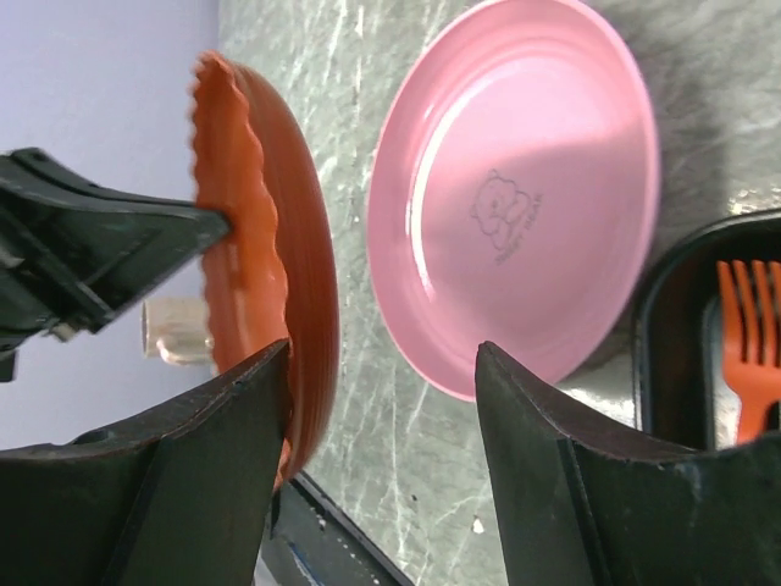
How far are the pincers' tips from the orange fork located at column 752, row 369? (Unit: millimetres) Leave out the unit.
123
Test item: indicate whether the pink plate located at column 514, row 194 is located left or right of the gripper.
right
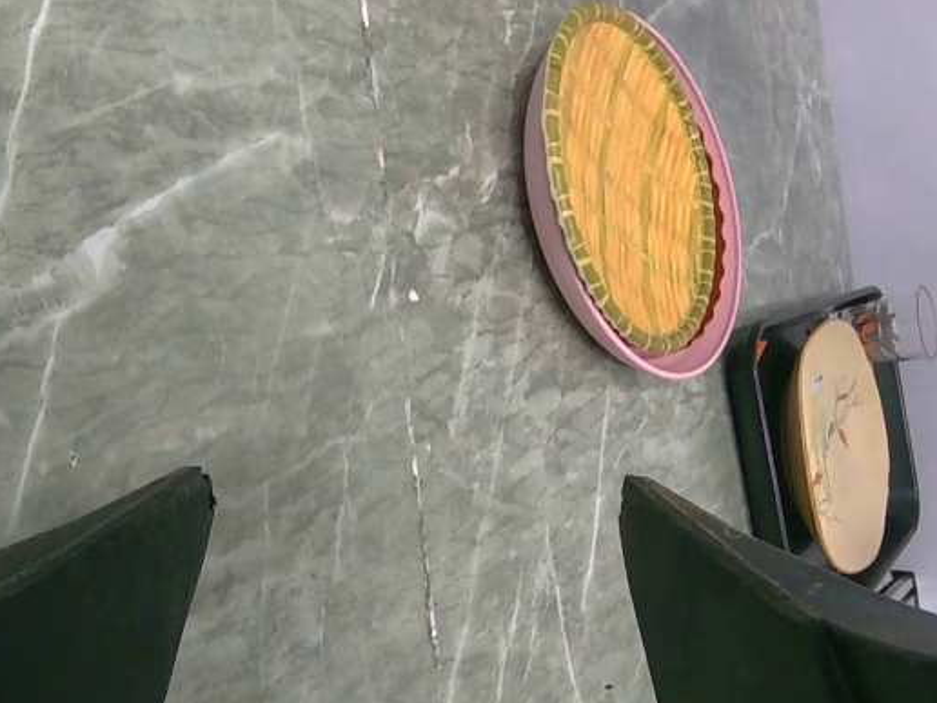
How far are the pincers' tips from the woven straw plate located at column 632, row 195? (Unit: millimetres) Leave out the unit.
293
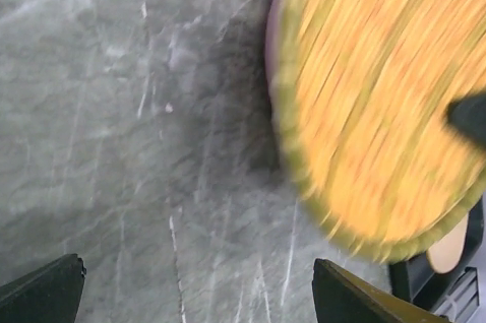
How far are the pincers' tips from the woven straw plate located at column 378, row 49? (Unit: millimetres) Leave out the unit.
118
